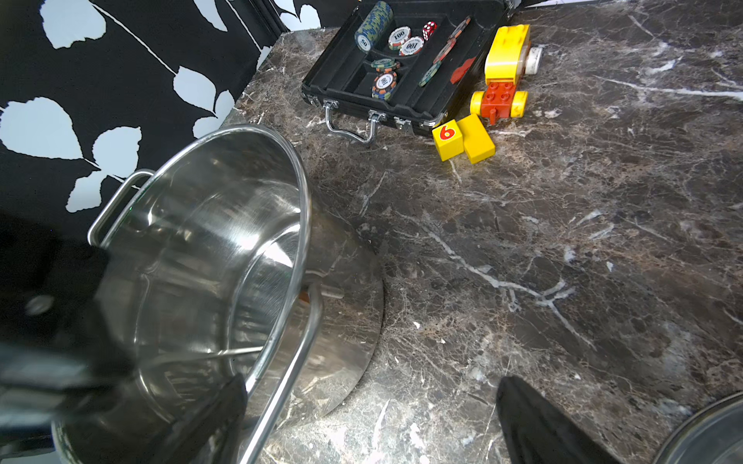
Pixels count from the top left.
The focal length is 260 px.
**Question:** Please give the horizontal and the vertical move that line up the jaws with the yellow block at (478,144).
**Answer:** It needs 0.130 metres right and 0.043 metres up.

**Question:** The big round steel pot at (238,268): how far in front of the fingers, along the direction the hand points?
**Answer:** It's 0.238 metres.

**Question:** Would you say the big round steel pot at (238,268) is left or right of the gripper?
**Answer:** Looks like left.

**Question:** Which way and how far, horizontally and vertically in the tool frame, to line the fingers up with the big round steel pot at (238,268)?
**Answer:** Move 0.179 metres left and 0.105 metres down.

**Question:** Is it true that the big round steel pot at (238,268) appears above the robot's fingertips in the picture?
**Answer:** Yes.

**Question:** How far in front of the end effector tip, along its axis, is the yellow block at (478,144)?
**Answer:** The yellow block at (478,144): 0.266 metres.

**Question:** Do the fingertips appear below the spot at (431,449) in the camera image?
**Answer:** No.

